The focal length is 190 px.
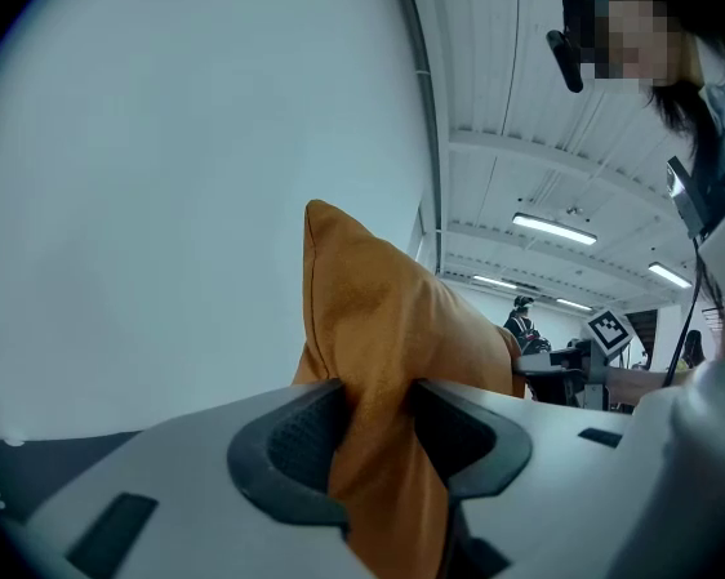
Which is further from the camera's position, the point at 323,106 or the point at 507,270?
the point at 507,270

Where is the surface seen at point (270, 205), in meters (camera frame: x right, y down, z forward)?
(-0.232, -0.207, 0.441)

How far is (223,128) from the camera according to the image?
0.900ft

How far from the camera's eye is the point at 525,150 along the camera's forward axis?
1175mm

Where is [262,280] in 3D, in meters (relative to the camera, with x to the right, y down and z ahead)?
(-0.261, -0.023, 0.482)

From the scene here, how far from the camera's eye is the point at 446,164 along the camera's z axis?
1.744m

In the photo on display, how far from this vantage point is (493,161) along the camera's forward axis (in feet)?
5.354

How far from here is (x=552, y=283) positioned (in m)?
3.460

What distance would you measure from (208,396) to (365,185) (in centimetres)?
94.4

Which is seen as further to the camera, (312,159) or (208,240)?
(312,159)

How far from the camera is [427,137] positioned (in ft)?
5.260

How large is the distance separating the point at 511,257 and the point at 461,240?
1.187 meters

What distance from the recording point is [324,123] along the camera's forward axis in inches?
19.42

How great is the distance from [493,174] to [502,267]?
295.7 centimetres

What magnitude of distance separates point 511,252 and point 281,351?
4.213 meters

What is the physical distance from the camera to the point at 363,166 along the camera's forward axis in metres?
0.763

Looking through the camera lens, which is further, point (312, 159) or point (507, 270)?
point (507, 270)

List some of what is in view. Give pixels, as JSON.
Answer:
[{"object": "orange fabric", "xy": [378, 441]}]
